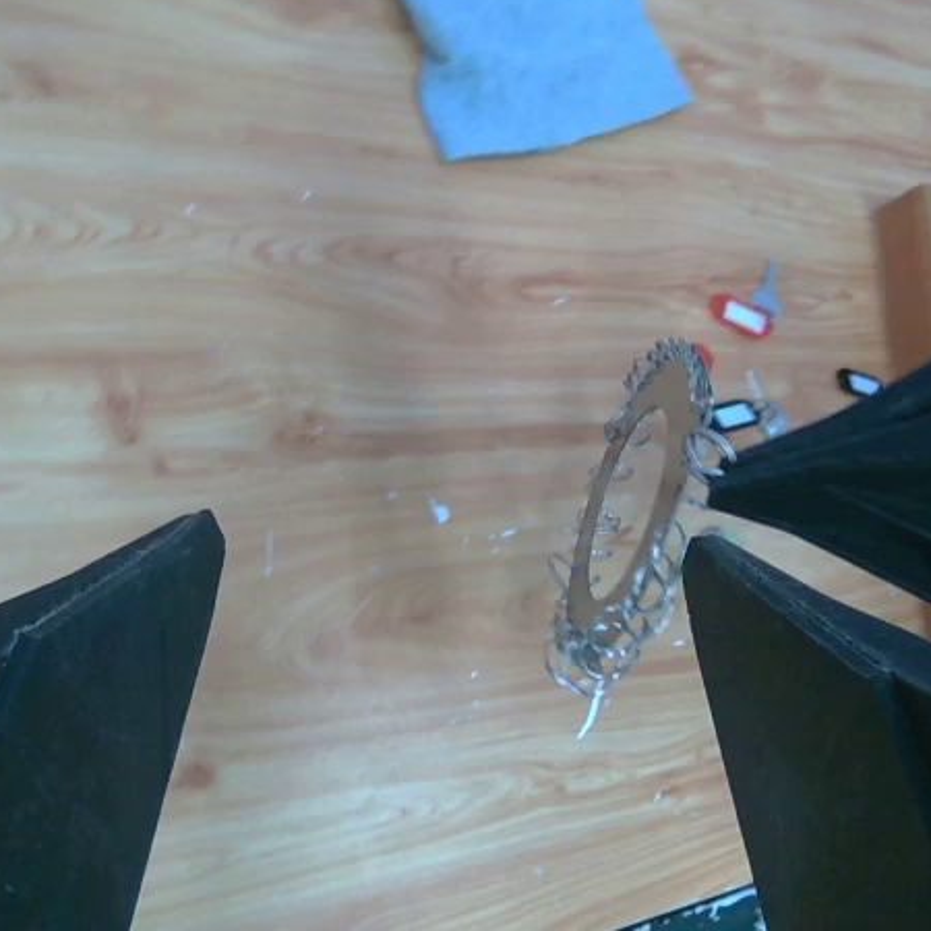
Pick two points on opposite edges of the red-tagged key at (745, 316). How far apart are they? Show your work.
True size ~ 4.8 cm
Edges: (712, 300), (771, 329)
Apparent size = sqrt((771 - 712)**2 + (329 - 300)**2) = 66 px
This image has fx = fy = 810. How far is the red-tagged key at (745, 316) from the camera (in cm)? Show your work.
Distance = focal length * true size / apparent size = 810 * 4.8 / 66 = 58.9 cm
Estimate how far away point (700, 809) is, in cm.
45.4
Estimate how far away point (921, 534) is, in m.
0.235
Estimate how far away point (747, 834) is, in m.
0.116
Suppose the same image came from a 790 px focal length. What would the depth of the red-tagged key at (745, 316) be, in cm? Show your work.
Distance = focal length * true size / apparent size = 790 * 4.8 / 66 = 57.5 cm
